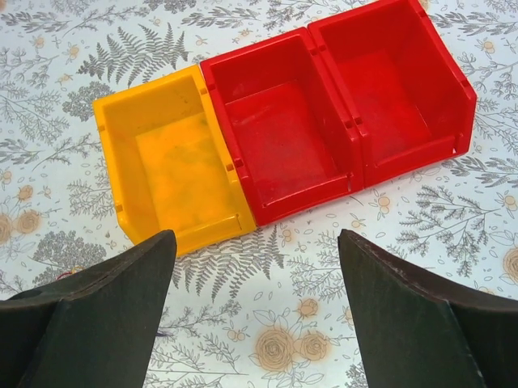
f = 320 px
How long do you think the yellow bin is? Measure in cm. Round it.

18 cm

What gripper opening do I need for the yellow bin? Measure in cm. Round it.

12 cm

